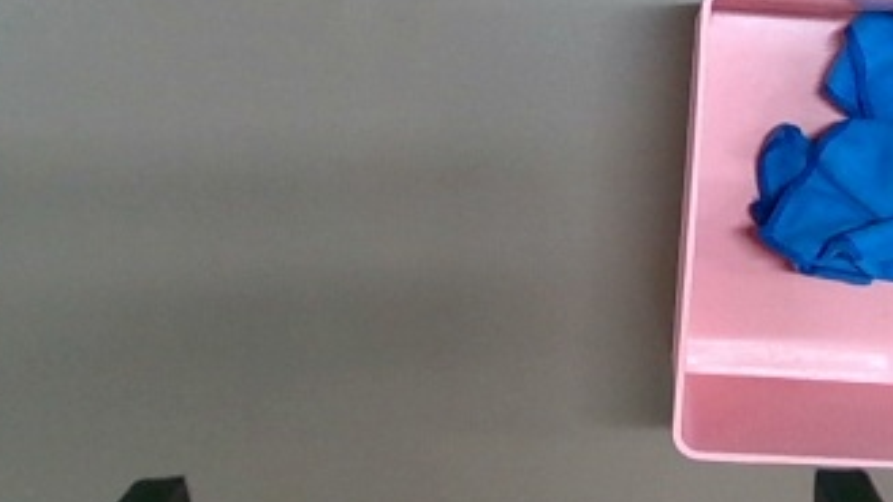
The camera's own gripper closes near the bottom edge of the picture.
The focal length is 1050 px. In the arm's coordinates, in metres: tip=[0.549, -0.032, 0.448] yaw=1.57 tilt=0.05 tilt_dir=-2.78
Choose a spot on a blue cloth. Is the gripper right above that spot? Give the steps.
Blue cloth: pixel (878, 199)
Spot straight below the gripper: (561, 155)
Error right in the picture ≈ 0.175 m
Error up in the picture ≈ -0.022 m
Picture right, in the arm's axes = (cos(yaw), sin(yaw)) = (cos(1.57), sin(1.57)) = (0.001, 1.000)
Picture up, in the arm's axes = (-sin(yaw), cos(yaw)) = (-1.000, 0.001)
Move = error right × picture right + error up × picture up = 0.175 × (0.001, 1.000) + (-0.022) × (-1.000, 0.001) = (0.022, 0.175) m
Goal = tip + move = (0.549, -0.032) + (0.022, 0.175) = (0.571, 0.143) m
Length of the move = √(0.022² + 0.175²) = 0.176 m
Lined up (within 0.02 m)? 0.176 ≥ 0.02, so no
